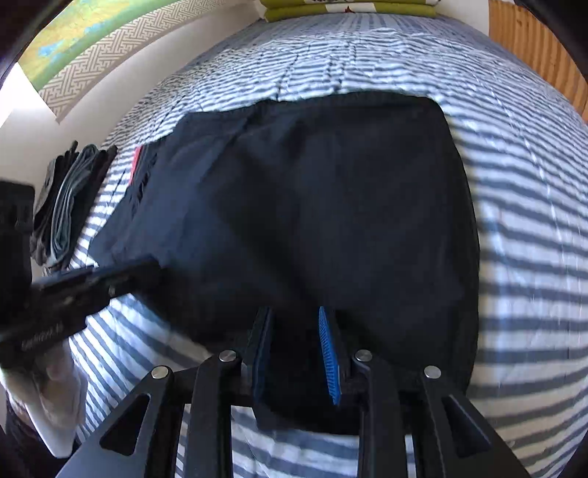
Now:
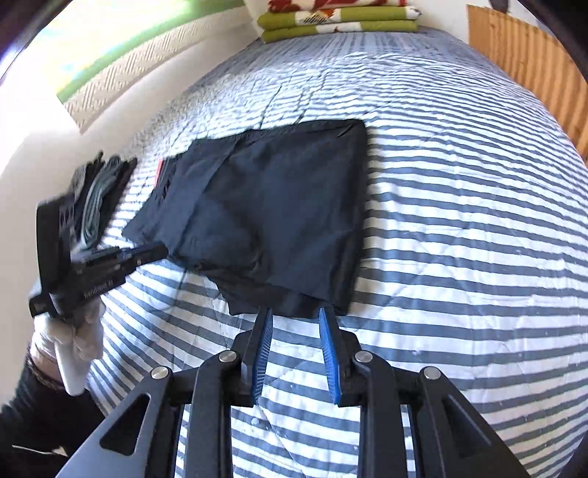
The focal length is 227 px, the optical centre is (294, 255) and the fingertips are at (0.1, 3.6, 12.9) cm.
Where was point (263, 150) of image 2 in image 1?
[291, 130]
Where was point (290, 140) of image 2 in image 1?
[335, 117]
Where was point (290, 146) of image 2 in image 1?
[336, 126]
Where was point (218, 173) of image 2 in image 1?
[220, 162]
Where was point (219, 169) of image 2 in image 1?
[221, 156]
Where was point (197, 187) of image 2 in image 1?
[188, 182]
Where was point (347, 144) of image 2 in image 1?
[432, 132]
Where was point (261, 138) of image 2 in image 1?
[286, 112]
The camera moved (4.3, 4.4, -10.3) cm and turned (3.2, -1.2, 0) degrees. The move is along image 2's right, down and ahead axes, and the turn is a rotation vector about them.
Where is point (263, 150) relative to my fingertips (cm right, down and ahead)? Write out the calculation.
Same point in image 1: (291, 130)
Lens distortion: too large to triangulate
Depth: about 27.9 cm
Right of the camera: about -4.2 cm
Down from the camera: about -14.0 cm
From the fingertips = (right, down, depth) - fingertips = (-4.2, -14.0, 27.9) - (0.1, 3.6, 12.9) = (-4.3, -17.6, 15.0) cm
Would the fingertips close on that exact spot? no
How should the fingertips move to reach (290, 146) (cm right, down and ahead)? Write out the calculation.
Same point in image 1: (336, 126)
Lens distortion: too large to triangulate
Depth: about 27.5 cm
Right of the camera: about -0.6 cm
Down from the camera: about -14.3 cm
From the fingertips = (right, down, depth) - fingertips = (-0.6, -14.3, 27.5) - (0.1, 3.6, 12.9) = (-0.7, -17.9, 14.6) cm
Would the fingertips close on that exact spot? no
